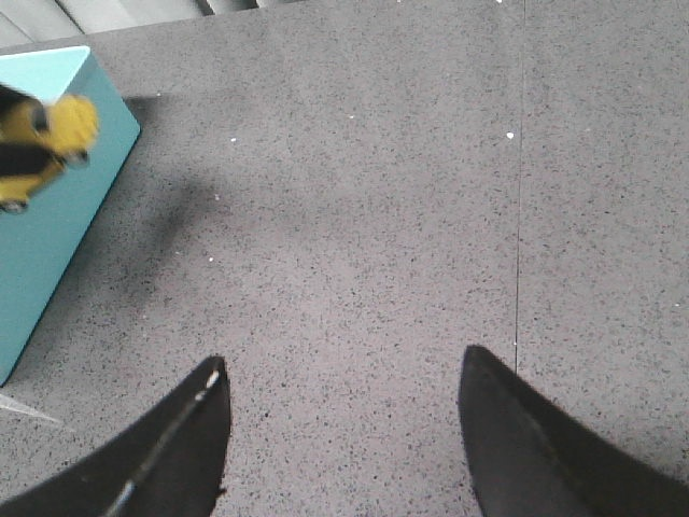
| the blue box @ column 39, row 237 separation from fingertips | 44.0 cm |
| Vertical direction from the gripper's centerline to the yellow beetle in wrist view | Up |
| the yellow beetle observed depth | 33.0 cm |
| sideways offset of the yellow beetle from fingertips | Left: 18.5 cm |
